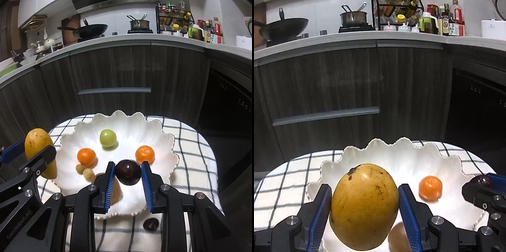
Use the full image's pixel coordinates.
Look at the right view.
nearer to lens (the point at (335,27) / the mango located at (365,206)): The mango located at (365,206).
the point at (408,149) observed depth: 36.9 cm.
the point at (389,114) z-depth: 92.8 cm.
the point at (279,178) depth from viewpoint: 35.1 cm.
